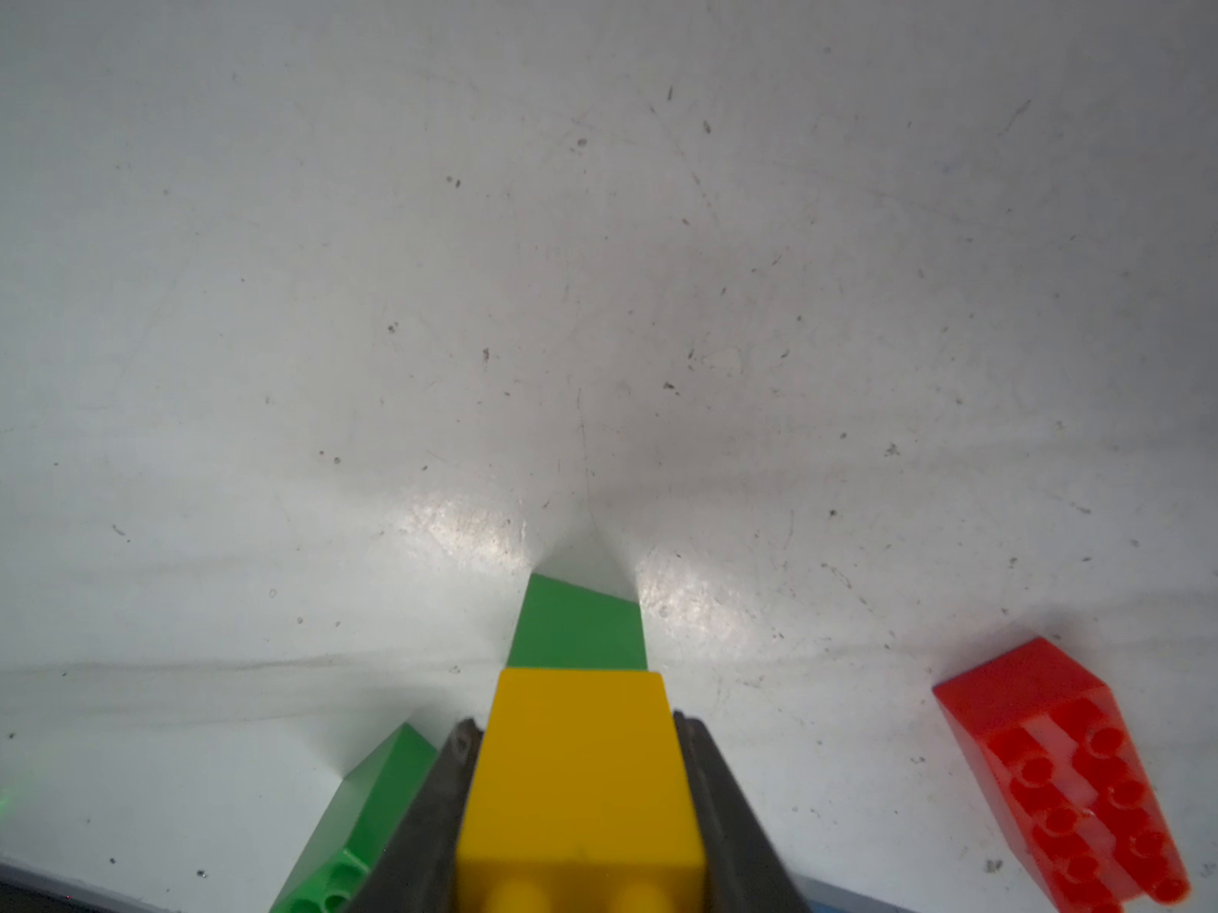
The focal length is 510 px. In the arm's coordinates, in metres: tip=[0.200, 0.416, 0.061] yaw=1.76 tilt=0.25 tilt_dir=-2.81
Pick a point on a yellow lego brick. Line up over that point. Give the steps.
Yellow lego brick: at (578, 835)
Where the gripper would land: (589, 664)
Error right in the picture ≈ 0.000 m
Error up in the picture ≈ 0.012 m, ignoring height (the point only appears below the landing spot because of the viewpoint)
Picture right, in the arm's axes = (cos(yaw), sin(yaw)) = (cos(1.76), sin(1.76)) = (-0.188, 0.982)
Picture up, in the arm's axes = (-sin(yaw), cos(yaw)) = (-0.982, -0.188)
Move = error right × picture right + error up × picture up = 0.000 × (-0.188, 0.982) + 0.012 × (-0.982, -0.188) = (-0.012, -0.002) m
Target = tip + move = (0.200, 0.416) + (-0.012, -0.002) = (0.188, 0.414) m
Distance to move = √((-0.012)² + (-0.002)²) = 0.012 m
Lined up before moving (within 0.02 m)? 0.012 < 0.02, so yes
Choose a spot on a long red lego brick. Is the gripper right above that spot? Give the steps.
Long red lego brick: at (1034, 714)
Where the gripper would land: (589, 664)
Error right in the picture ≈ 0.108 m
Error up in the picture ≈ -0.012 m
Picture right, in the arm's axes = (cos(yaw), sin(yaw)) = (cos(1.76), sin(1.76)) = (-0.188, 0.982)
Picture up, in the arm's axes = (-sin(yaw), cos(yaw)) = (-0.982, -0.188)
Move = error right × picture right + error up × picture up = 0.108 × (-0.188, 0.982) + (-0.012) × (-0.982, -0.188) = (-0.009, 0.108) m
Target = tip + move = (0.200, 0.416) + (-0.009, 0.108) = (0.191, 0.524) m
Distance to move = √((-0.009)² + 0.108²) = 0.108 m
Lined up (within 0.02 m)? 0.108 ≥ 0.02, so no
